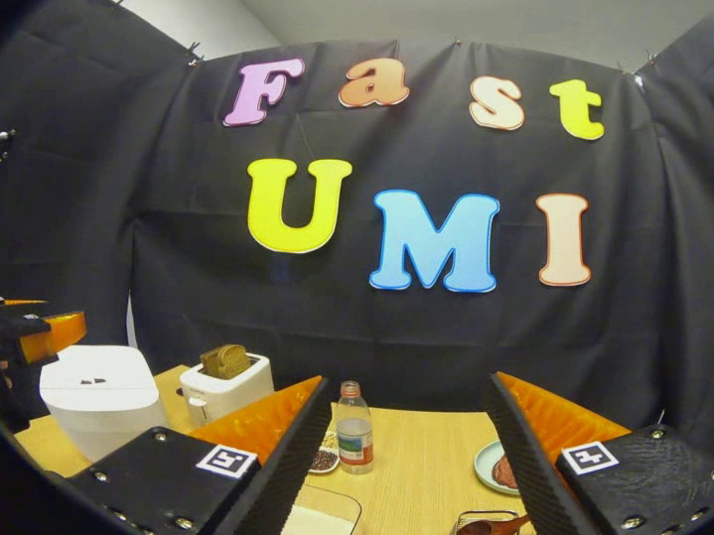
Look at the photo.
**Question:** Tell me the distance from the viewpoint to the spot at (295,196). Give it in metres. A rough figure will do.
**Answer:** 0.90 m.

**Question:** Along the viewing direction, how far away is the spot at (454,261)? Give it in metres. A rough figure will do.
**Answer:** 0.82 m.

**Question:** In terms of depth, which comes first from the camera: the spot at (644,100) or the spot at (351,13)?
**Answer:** The spot at (644,100).

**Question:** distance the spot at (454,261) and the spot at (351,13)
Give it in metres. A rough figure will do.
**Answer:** 2.51 m.

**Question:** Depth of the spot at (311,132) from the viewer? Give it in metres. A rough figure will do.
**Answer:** 0.90 m.

